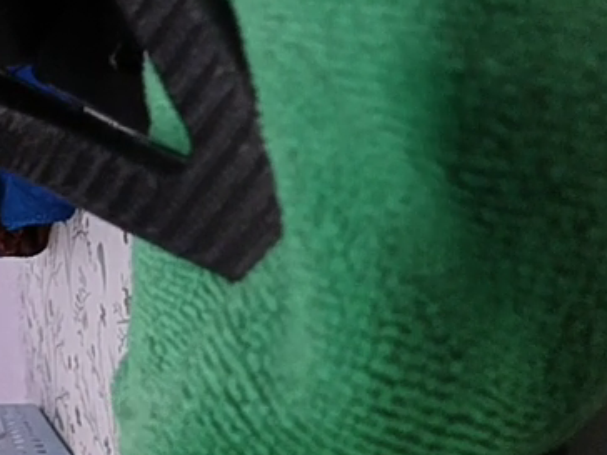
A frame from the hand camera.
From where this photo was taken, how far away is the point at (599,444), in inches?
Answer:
2.9 in
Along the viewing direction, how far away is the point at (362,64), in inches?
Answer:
2.0 in
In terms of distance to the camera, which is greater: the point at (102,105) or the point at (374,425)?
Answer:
the point at (102,105)
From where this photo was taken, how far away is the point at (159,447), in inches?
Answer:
2.6 in
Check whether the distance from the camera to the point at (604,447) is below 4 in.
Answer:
yes
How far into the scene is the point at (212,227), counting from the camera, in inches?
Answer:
2.5 in
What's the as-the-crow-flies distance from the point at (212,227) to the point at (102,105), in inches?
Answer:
2.0 in
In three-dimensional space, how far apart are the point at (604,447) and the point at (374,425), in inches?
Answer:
1.7 in
